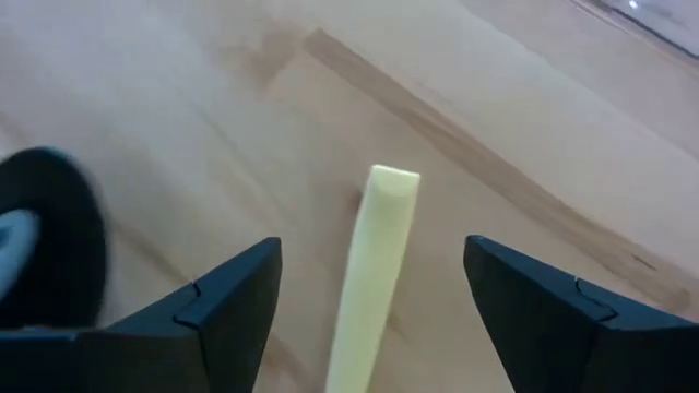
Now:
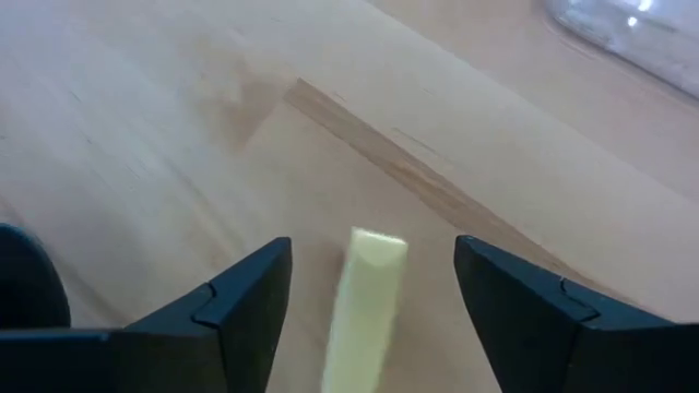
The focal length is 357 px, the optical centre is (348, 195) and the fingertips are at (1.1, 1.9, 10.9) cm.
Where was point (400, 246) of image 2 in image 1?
[414, 179]
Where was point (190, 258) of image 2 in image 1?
[218, 200]
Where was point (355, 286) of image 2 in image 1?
[370, 219]
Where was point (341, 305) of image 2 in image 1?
[360, 234]
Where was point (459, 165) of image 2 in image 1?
[473, 116]
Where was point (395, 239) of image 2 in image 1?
[409, 173]
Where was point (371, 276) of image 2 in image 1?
[387, 206]
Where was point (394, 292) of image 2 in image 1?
[407, 223]
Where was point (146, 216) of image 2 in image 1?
[175, 160]
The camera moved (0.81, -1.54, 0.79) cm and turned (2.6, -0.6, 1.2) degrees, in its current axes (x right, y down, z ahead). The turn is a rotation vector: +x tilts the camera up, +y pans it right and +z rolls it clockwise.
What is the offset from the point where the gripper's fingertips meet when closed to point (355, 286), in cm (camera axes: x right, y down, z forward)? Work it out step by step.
Same point in image 1: (370, 219)
Lens distortion: small
Without the rotation = (370, 219) rotated by (-2.6, 0.6, -1.2) degrees = (375, 235)
Parallax in y = 235 − 286 = -51 px
Pixels from centre = 235 − 195 = 40 px
Depth = (focal length × move down − pixels from centre × move ahead) ÷ parallax = (357 × (-1.54) − 40 × 0.79) ÷ (-51) = (-549.78 − 31.6) ÷ (-51) = -581.38 ÷ (-51) = 11.4 cm
Right of the camera = (x − centre x) × depth ÷ focal length = (355 − 348) × 11.4 ÷ 357 = 0.2 cm
Down from the camera = (y − centre y) × depth ÷ focal length = (286 − 195) × 11.4 ÷ 357 = 2.9 cm
From the fingertips = (right, down, depth) − fingertips = (0.2, 2.9, 11.4) − (1.1, 1.9, 10.9) = (-0.9, 1.0, 0.5) cm
Is that point where the fingertips would close? maybe
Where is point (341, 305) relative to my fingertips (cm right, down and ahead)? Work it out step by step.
Same point in image 1: (360, 234)
Lens distortion: small
Without the rotation = (360, 234) rotated by (-2.6, 0.6, -1.2) degrees = (365, 250)
Parallax in y = 250 − 305 = -55 px
Pixels from centre = 250 − 195 = 55 px
Depth = (focal length × move down − pixels from centre × move ahead) ÷ parallax = (357 × (-1.54) − 55 × 0.79) ÷ (-55) = (-549.78 − 43.45) ÷ (-55) = -593.23 ÷ (-55) = 10.8 cm
Right of the camera = (x − centre x) × depth ÷ focal length = (341 − 348) × 10.8 ÷ 357 = -0.2 cm
Down from the camera = (y − centre y) × depth ÷ focal length = (305 − 195) × 10.8 ÷ 357 = 3.3 cm
From the fingertips = (right, down, depth) − fingertips = (-0.2, 3.3, 10.8) − (1.1, 1.9, 10.9) = (-1.3, 1.4, -0.1) cm
Is that point where the fingertips would close? maybe
